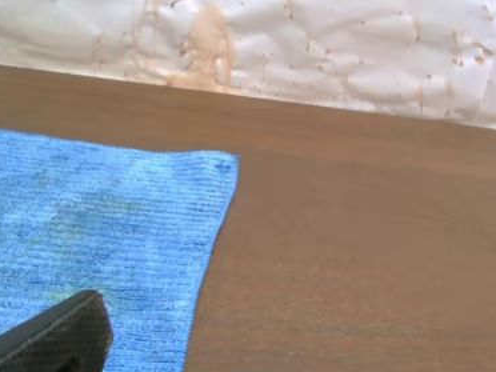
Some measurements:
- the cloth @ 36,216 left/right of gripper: left
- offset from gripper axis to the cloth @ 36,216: 232 mm left, then 124 mm down
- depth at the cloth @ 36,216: 346 mm
